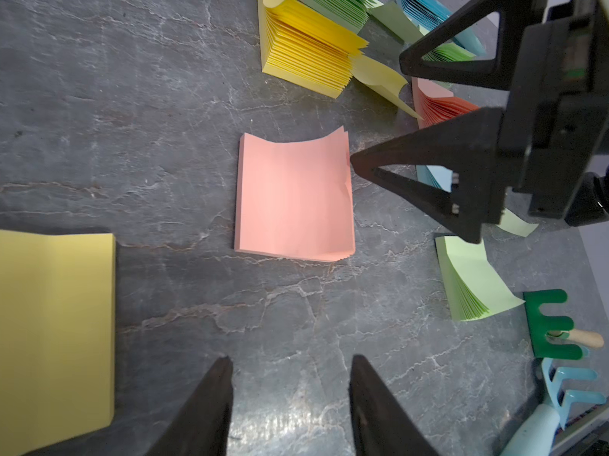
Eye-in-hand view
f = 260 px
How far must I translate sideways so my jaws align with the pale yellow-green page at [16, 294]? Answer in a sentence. The horizontal offset in the image from the tool tip to the pale yellow-green page at [16, 294] is 10.7 centimeters to the left.
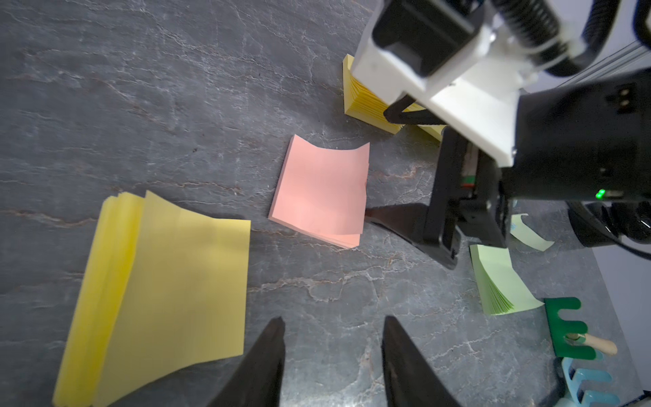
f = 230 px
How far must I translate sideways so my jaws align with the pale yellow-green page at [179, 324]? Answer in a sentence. The horizontal offset in the image from the tool tip to the pale yellow-green page at [179, 324] is 8.0 centimeters to the left.
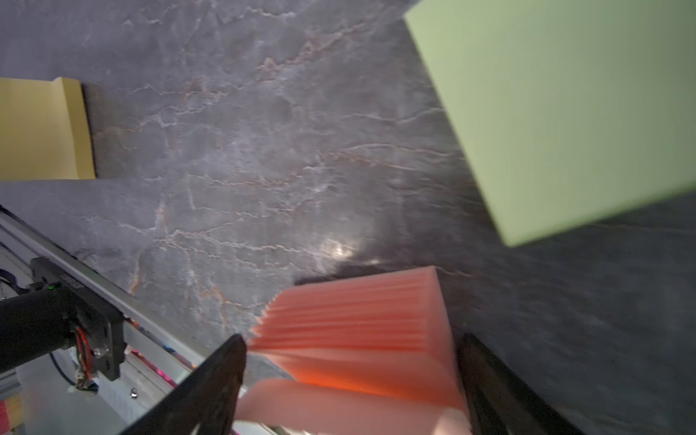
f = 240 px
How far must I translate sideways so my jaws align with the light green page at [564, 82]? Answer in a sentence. The horizontal offset in the image from the tool tip to the light green page at [564, 82] is 5.8 centimeters to the right.
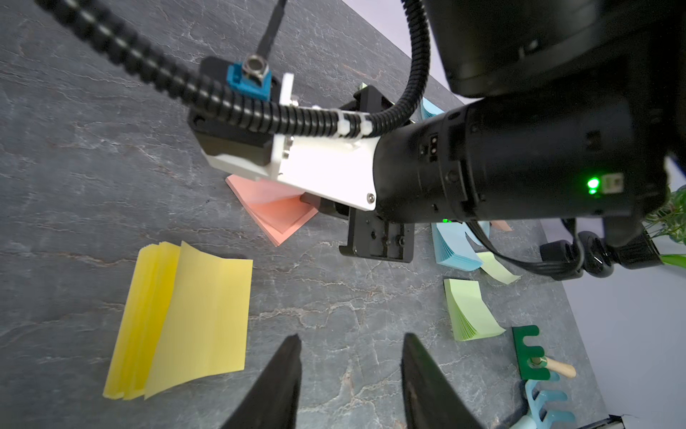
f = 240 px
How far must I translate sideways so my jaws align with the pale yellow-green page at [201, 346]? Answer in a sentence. The horizontal offset in the image from the tool tip to the pale yellow-green page at [201, 346] is 10.0 centimeters to the left.
